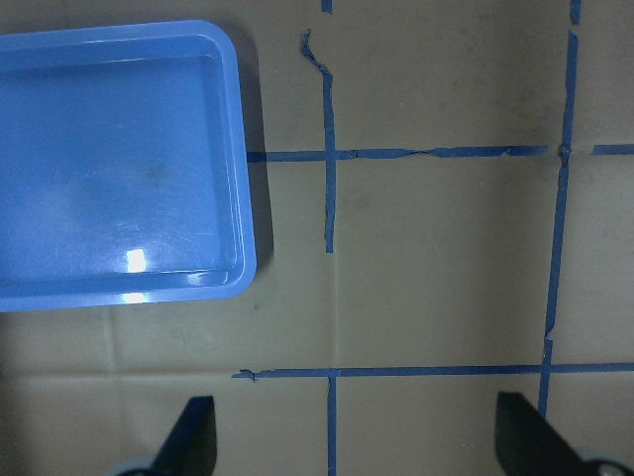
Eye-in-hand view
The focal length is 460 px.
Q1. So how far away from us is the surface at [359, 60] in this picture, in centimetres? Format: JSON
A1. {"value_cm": 45.0}

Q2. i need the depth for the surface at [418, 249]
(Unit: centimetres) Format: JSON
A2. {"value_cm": 48.8}

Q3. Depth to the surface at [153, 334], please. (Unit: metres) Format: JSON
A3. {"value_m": 0.512}

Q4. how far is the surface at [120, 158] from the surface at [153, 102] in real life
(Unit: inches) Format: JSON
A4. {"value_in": 2.6}

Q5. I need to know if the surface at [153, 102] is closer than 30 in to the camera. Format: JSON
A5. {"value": true}

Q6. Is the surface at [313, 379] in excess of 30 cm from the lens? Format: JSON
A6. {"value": true}

